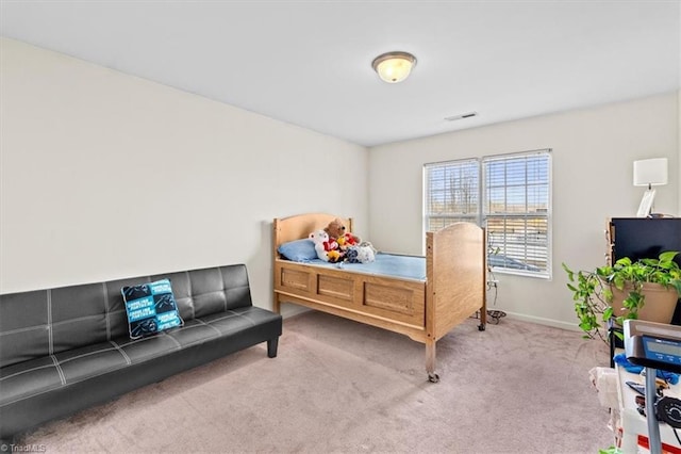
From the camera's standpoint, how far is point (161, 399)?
81.4 inches

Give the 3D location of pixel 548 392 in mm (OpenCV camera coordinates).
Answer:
(1432, 1139, 2121)

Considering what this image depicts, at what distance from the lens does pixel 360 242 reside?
3.77 metres

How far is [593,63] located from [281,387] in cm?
326

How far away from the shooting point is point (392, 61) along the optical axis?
2.11 metres

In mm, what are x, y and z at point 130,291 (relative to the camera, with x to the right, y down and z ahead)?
(-1529, 468, 2242)

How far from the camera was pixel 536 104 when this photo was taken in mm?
3057

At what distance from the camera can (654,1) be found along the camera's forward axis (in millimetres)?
1604

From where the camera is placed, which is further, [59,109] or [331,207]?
[331,207]

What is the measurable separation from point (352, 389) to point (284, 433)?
1.94ft

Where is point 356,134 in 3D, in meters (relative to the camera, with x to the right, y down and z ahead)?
(0.22, -1.26, 4.20)

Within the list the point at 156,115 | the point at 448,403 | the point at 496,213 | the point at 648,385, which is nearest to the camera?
the point at 648,385

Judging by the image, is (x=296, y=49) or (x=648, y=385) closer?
(x=648, y=385)

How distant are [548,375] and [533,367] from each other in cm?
14

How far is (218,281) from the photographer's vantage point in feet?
9.25

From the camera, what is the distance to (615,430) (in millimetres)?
1137

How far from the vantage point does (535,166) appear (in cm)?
348

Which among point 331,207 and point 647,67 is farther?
point 331,207

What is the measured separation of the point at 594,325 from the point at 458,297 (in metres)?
1.23

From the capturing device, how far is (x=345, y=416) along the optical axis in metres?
1.89

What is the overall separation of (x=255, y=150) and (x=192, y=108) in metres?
0.74

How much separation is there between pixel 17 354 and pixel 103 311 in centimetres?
46

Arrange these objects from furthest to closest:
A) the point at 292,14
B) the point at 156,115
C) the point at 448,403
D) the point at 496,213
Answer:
the point at 496,213 > the point at 156,115 > the point at 448,403 > the point at 292,14
